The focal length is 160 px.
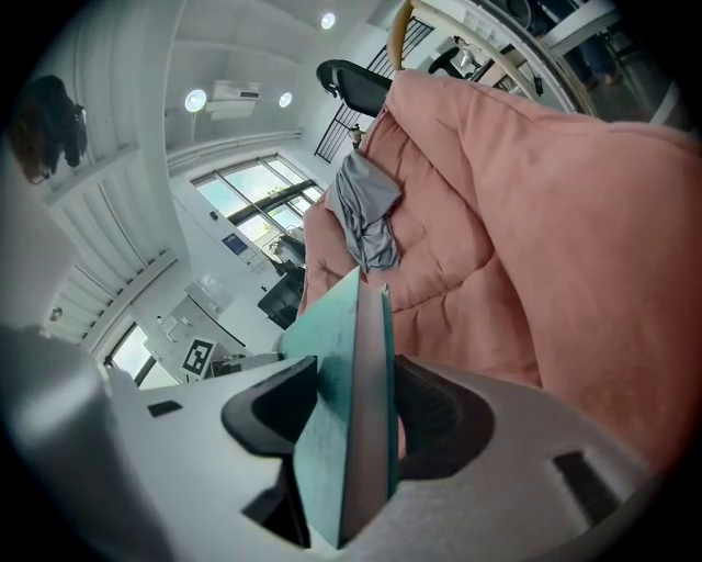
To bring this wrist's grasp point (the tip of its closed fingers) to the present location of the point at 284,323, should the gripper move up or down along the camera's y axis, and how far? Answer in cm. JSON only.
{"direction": "down", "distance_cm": 64.4}

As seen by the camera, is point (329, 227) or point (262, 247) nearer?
point (329, 227)

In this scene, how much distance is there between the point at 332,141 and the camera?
16.862ft

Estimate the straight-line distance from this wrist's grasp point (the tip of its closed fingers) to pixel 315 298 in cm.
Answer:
38.9

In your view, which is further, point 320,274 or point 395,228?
point 320,274

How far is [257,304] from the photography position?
7.599 feet

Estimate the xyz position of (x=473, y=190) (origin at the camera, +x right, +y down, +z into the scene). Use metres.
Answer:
(0.216, -0.151, 0.237)

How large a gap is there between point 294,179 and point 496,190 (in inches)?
241.29

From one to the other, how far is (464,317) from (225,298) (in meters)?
2.848

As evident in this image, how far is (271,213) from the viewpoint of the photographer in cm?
393.8

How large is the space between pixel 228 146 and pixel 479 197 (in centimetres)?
598.6

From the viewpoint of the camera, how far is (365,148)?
1.344 feet

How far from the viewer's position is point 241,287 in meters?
2.546

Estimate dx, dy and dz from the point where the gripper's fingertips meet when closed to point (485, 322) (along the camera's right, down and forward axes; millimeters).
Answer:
(214, 20, 105)

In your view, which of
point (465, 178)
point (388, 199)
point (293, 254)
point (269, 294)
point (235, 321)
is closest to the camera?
point (465, 178)

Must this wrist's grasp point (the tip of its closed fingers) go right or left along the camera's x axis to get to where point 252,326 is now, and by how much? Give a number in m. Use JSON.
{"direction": "left", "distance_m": 1.367}

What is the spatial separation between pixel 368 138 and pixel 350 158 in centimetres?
7.8

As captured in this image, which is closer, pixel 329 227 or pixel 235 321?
pixel 329 227

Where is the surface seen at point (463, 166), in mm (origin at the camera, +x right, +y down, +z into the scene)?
(196, -191, 227)

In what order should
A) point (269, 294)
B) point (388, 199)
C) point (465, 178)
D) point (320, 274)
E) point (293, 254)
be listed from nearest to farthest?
point (465, 178) < point (388, 199) < point (320, 274) < point (269, 294) < point (293, 254)

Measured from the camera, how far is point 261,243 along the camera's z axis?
3.418 metres

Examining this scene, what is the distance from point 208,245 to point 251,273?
100.6 centimetres

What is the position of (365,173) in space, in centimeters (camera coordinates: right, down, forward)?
(3.8, -27.2, 40.4)

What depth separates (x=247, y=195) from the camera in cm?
369.5

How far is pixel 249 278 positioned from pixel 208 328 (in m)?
1.177

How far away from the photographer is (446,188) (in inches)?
12.17

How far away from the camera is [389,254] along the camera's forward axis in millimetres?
454
